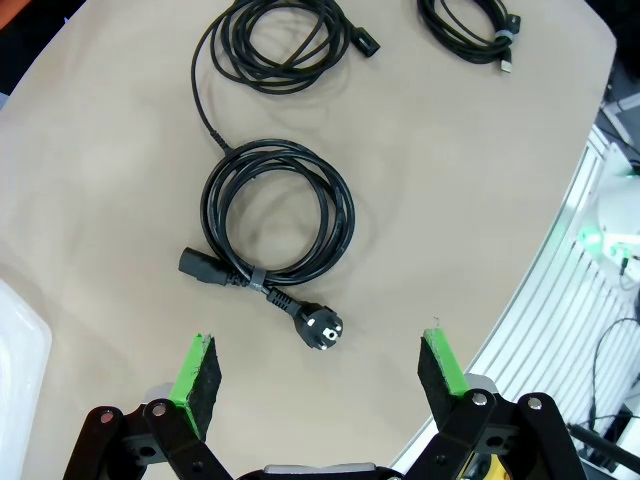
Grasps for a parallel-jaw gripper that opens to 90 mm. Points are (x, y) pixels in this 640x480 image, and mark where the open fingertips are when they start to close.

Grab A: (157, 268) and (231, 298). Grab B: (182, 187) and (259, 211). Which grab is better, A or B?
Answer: B

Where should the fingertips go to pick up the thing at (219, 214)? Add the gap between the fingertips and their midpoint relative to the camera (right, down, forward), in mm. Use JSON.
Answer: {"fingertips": [[301, 235], [361, 237]], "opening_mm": 54, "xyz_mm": [12, -9, 323]}

